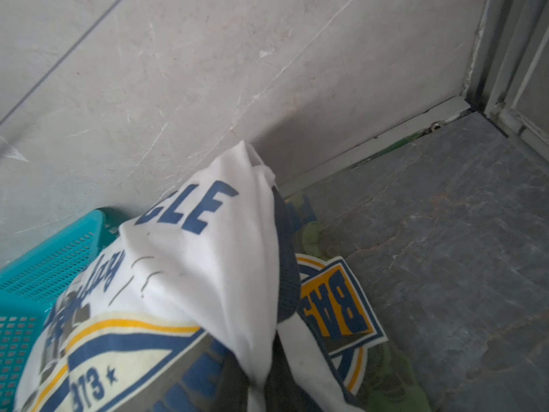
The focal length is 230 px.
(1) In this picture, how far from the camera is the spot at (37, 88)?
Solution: The spot at (37, 88) sits about 169 mm away.
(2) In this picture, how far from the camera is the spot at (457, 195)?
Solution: The spot at (457, 195) sits about 222 mm away.
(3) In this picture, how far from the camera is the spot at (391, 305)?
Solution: The spot at (391, 305) sits about 205 mm away.
